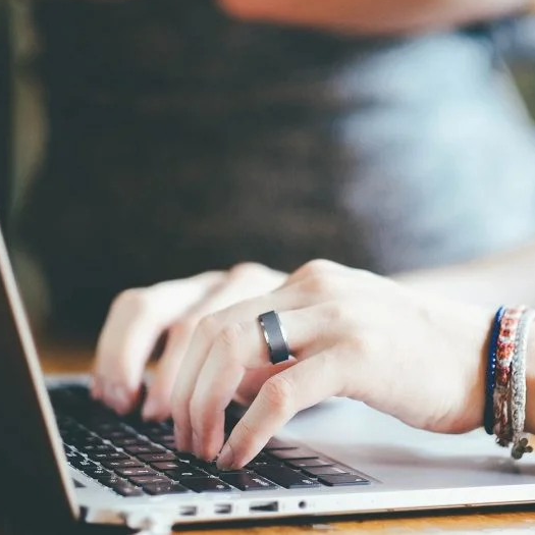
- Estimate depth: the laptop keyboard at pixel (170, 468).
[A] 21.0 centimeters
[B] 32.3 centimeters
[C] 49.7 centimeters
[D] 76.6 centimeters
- D
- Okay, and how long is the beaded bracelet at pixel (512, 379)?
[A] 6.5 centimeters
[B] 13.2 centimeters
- A
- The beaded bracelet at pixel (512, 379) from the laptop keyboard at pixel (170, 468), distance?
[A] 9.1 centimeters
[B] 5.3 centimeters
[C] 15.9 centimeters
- C
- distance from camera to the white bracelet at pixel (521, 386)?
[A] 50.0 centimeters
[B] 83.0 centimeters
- B
